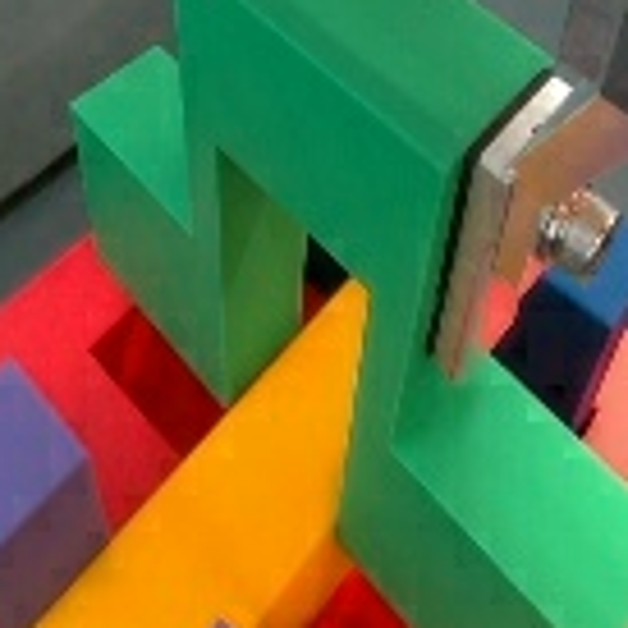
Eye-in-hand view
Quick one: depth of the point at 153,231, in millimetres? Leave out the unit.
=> 192
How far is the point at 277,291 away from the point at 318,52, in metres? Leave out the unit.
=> 0.084
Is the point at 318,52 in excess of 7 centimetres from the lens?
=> Yes
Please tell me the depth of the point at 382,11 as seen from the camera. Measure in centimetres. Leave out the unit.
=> 12.6
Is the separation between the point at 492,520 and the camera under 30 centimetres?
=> Yes
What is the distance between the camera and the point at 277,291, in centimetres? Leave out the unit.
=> 19.7
